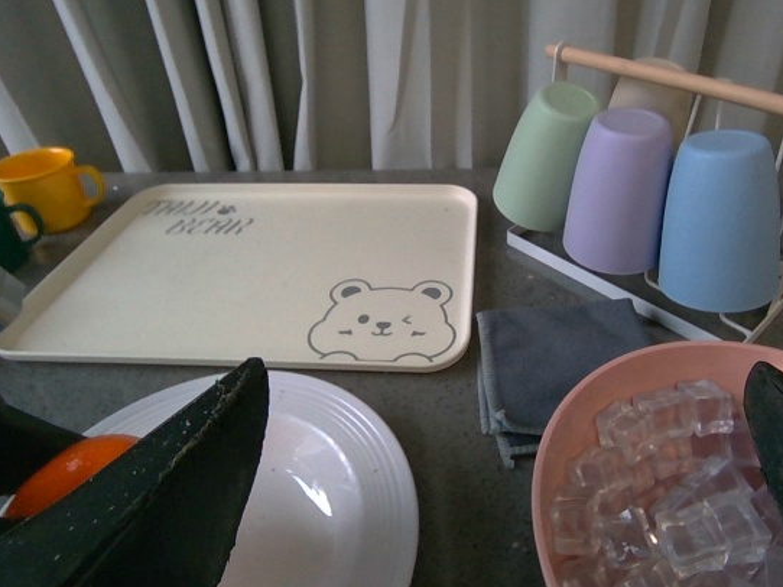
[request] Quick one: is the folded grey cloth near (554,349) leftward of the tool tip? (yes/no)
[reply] no
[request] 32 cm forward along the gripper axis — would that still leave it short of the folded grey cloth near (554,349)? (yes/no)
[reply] no
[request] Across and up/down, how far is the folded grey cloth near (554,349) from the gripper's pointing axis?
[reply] right 5.9 cm / down 19.9 cm
